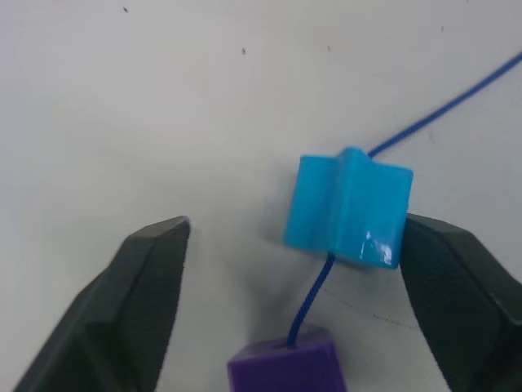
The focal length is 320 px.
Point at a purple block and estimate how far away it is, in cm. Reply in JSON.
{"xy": [284, 366], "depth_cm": 8.2}
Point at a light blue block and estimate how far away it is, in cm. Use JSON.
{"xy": [348, 208], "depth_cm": 8.5}
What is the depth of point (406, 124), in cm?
11.6
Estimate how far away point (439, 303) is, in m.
0.073
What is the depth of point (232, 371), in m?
0.083
